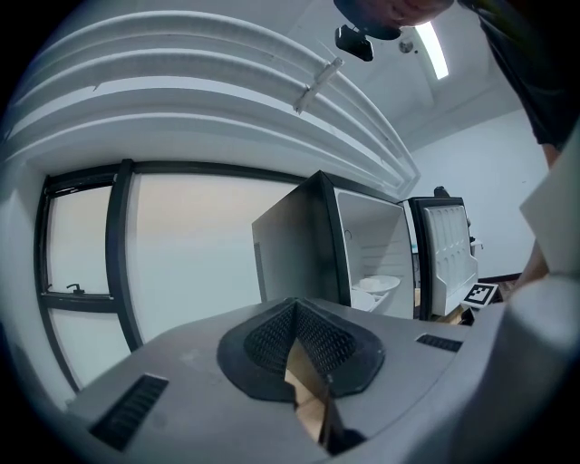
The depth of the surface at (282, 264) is 11.0 in.
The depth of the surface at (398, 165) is 59.1 in.
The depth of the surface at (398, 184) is 81.4 in.
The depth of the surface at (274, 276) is 12.6 in.
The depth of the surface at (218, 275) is 30.6 in.
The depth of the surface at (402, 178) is 76.2 in.
